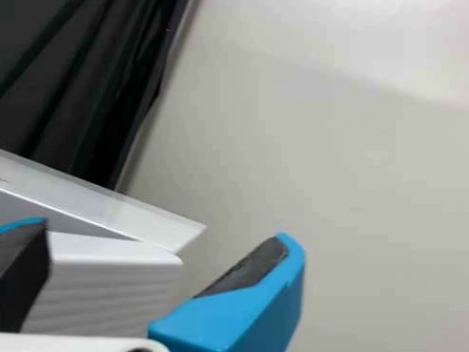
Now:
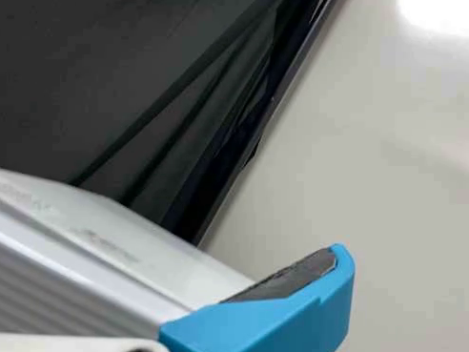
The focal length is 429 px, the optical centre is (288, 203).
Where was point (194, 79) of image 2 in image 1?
[77, 14]
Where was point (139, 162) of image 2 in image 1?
[33, 109]
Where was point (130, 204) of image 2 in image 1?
[31, 155]
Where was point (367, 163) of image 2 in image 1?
[270, 88]
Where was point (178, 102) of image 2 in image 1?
[63, 40]
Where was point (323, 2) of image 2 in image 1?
out of view
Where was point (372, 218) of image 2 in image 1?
[280, 142]
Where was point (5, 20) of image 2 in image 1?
out of view
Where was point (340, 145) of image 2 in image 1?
[243, 73]
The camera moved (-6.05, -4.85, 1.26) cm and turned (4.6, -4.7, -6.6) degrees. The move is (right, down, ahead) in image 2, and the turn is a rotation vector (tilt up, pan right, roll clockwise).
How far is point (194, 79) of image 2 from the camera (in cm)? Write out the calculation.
Same point in image 1: (77, 14)
Lens distortion: small
Without the rotation = (77, 14) rotated by (-4.6, 4.7, 6.6) degrees = (144, 40)
Disparity in x = 144 - 194 = -50 px
Pixels from centre = 144 - 288 = -144 px
Depth = (focal length * move right - pixels from centre * move ahead) / disparity = (429 * (-6.05) - (-144) * 1.26) / (-50) = (-2595.45 - (-181.44)) / (-50) = -2414.01 / (-50) = 48.3 cm
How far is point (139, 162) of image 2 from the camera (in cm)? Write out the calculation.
Same point in image 1: (33, 109)
Lens distortion: small
Without the rotation = (33, 109) rotated by (-4.6, 4.7, 6.6) degrees = (92, 123)
Disparity in x = 92 - 139 = -47 px
Pixels from centre = 92 - 288 = -196 px
Depth = (focal length * move right - pixels from centre * move ahead) / disparity = (429 * (-6.05) - (-196) * 1.26) / (-47) = (-2595.45 - (-246.96)) / (-47) = -2348.49 / (-47) = 50.0 cm
